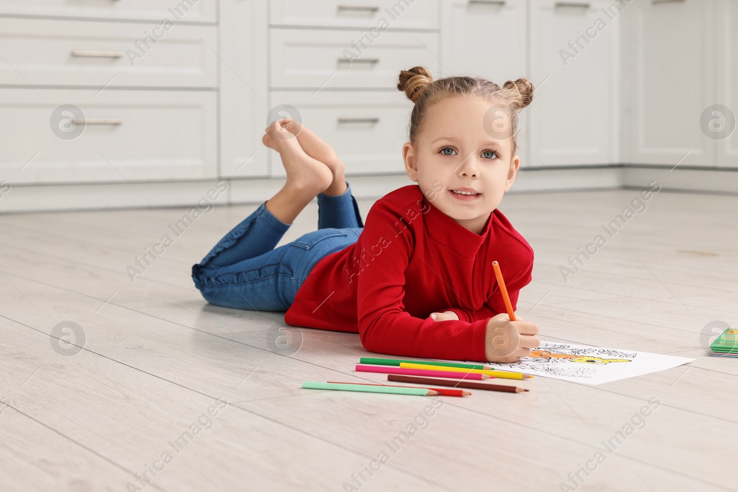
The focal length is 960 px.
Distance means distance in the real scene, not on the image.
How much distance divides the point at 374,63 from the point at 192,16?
74cm

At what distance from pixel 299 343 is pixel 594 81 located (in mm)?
3295

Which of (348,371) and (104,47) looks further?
(104,47)

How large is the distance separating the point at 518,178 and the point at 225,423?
3393 millimetres

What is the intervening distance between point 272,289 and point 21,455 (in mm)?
711

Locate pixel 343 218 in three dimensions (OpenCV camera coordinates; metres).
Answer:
(-0.04, -0.05, 1.64)

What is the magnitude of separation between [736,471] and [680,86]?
353 centimetres

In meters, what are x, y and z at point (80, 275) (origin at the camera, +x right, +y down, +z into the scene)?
(-0.58, 0.06, 1.96)

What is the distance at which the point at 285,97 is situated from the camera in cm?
370

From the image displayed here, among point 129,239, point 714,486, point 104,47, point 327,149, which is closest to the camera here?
point 714,486

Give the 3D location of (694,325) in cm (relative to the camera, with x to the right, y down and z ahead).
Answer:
(47, 11, 138)

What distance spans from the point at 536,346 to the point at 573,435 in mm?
222

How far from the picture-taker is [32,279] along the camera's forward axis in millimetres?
1901

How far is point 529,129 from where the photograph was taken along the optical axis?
4.15m

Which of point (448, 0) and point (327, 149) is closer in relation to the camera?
point (327, 149)

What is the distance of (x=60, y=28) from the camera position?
331 centimetres

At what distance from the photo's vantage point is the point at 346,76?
3.77m

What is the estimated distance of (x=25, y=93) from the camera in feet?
10.8

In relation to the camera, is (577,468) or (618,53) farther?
(618,53)

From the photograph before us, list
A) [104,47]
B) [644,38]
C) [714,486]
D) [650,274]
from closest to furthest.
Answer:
[714,486] < [650,274] < [104,47] < [644,38]

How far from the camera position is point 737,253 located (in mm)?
2156

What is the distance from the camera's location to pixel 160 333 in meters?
1.38

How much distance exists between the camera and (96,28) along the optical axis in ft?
11.0
